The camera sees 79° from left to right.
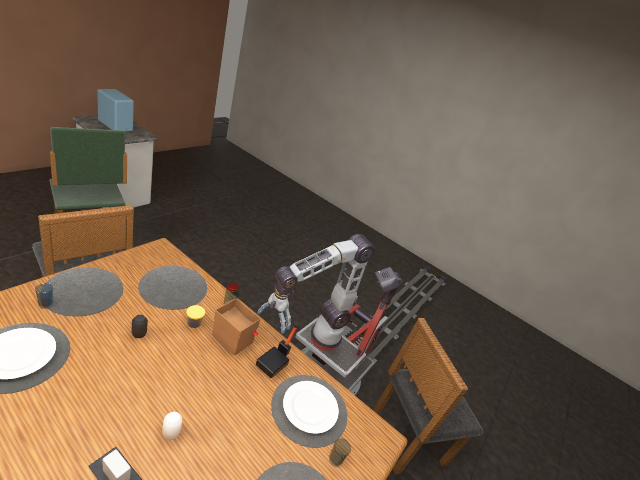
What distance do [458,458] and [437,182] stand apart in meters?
2.765

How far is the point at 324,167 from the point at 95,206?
2958mm

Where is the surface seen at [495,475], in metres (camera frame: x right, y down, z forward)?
(1.184, 1.589, 2.638)

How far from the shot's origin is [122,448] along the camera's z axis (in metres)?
1.436

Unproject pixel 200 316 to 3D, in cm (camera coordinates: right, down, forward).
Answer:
(-59.5, 38.1, 194.7)

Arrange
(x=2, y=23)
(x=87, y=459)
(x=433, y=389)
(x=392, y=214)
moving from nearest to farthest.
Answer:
(x=87, y=459) < (x=433, y=389) < (x=2, y=23) < (x=392, y=214)

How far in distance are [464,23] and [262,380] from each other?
3.746 meters

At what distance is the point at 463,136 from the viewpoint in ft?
13.379

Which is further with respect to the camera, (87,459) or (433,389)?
(433,389)

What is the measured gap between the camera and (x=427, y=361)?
86.07 inches

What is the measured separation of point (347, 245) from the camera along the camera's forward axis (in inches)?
68.62

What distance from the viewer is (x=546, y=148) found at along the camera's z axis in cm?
367.8

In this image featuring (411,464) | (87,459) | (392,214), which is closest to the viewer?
(87,459)

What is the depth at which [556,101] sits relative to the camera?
3.526 m

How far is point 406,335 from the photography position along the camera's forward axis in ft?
11.636

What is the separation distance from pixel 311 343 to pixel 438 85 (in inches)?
125.97

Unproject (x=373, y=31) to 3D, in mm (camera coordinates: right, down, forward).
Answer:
(589, -2294, 4302)

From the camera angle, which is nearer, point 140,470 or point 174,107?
point 140,470

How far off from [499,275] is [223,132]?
4619 mm

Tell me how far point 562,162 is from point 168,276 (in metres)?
3.546

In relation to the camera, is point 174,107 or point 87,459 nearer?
point 87,459

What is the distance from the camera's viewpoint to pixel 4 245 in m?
3.098

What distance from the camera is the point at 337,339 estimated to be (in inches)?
81.10
